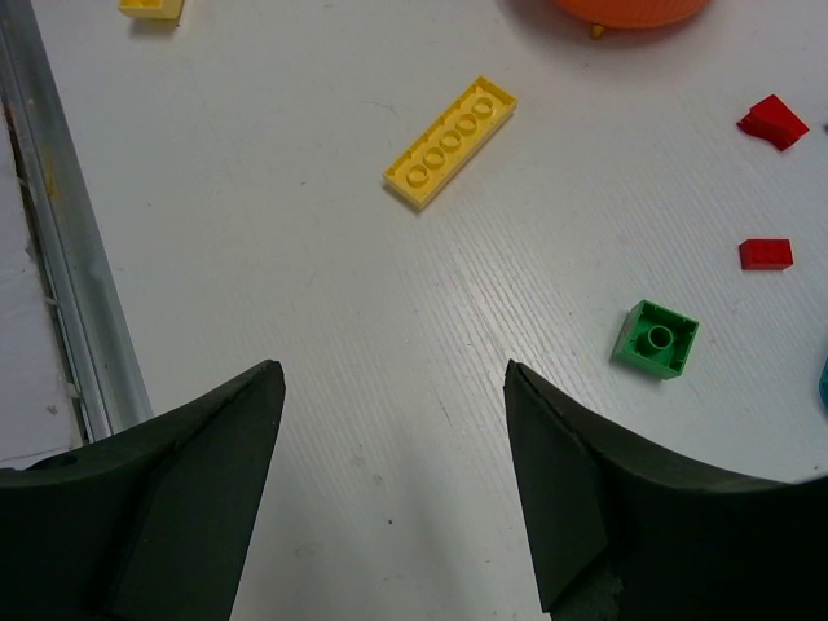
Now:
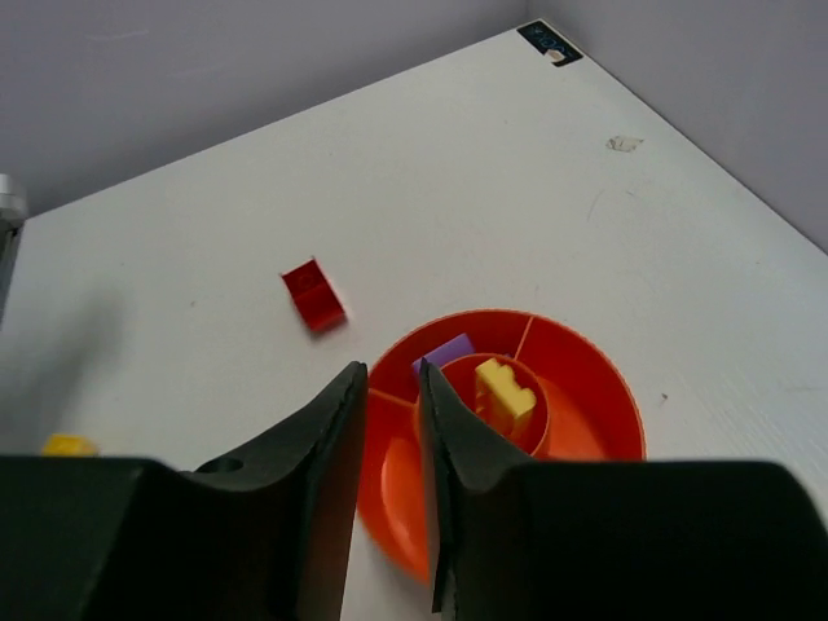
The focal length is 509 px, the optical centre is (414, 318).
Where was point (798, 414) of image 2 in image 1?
out of view
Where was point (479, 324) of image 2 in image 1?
out of view
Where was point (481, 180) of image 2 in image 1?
out of view
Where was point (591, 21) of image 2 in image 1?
out of view
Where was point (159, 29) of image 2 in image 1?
out of view
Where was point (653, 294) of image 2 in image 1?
out of view
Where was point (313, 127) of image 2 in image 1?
out of view
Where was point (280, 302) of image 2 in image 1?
out of view
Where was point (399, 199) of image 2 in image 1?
out of view
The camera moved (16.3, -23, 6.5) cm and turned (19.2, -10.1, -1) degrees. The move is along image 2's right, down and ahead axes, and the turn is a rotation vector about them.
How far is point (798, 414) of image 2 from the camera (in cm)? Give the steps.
Match in image 1: out of view, so can't triangulate
Depth by eye ≈ 31.4 cm
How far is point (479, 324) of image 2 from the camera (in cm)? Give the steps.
Match in image 1: out of view, so can't triangulate
Depth by eye ≈ 29.6 cm
